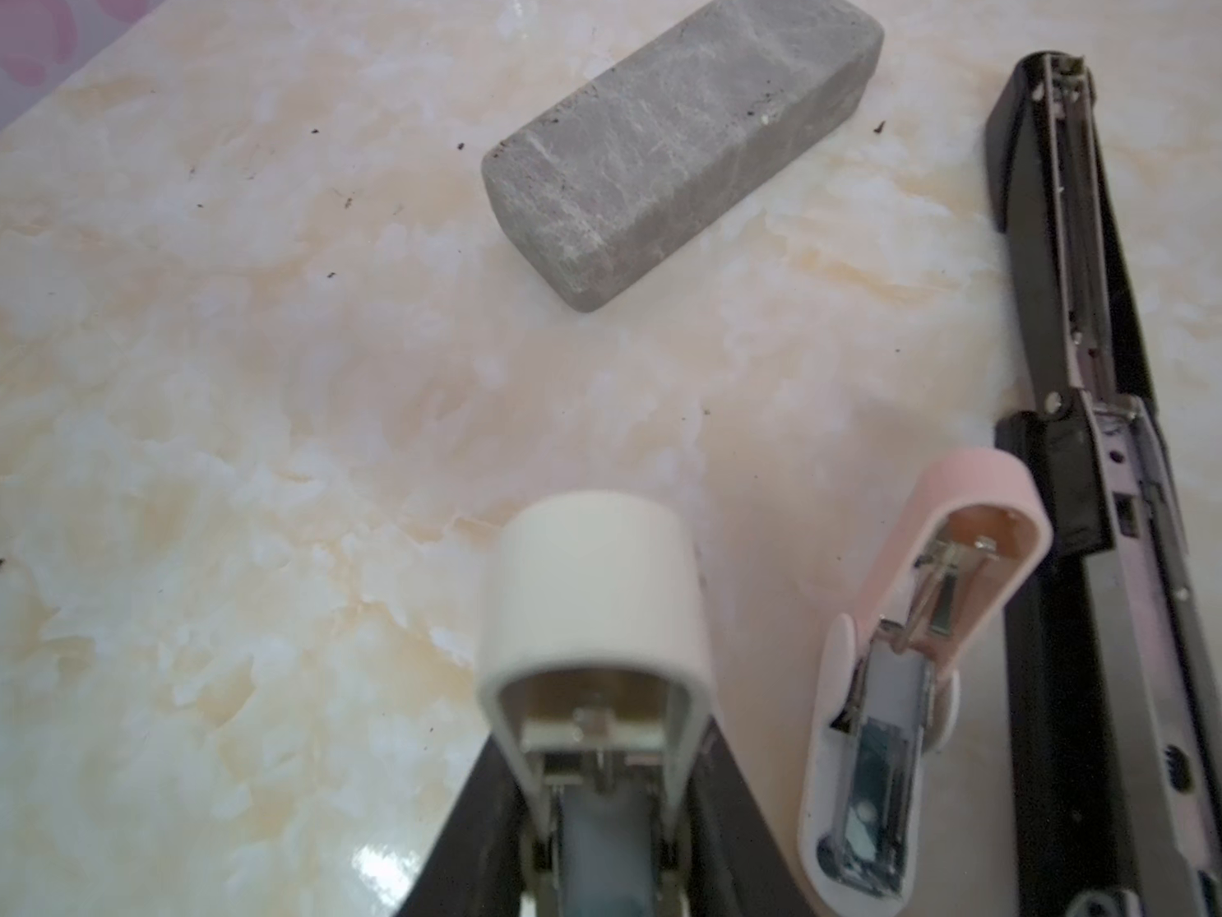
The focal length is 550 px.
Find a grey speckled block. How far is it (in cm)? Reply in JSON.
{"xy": [629, 166], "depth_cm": 20.2}
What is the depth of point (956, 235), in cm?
21.5
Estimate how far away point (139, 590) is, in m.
0.197
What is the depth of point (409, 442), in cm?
20.8
